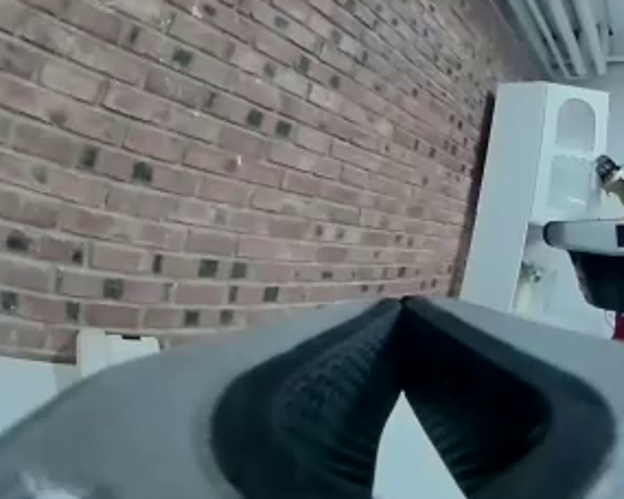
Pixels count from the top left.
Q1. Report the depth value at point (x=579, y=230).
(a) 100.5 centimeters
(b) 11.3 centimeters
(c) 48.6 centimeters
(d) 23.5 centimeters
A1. (d)

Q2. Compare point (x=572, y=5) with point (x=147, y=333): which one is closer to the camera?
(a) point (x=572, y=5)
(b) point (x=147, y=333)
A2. (b)

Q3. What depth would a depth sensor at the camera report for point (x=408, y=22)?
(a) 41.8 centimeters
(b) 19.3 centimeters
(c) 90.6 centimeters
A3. (c)

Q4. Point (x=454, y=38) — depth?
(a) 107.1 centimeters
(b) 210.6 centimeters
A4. (a)

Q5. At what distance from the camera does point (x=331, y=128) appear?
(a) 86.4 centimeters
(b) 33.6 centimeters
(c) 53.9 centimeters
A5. (a)

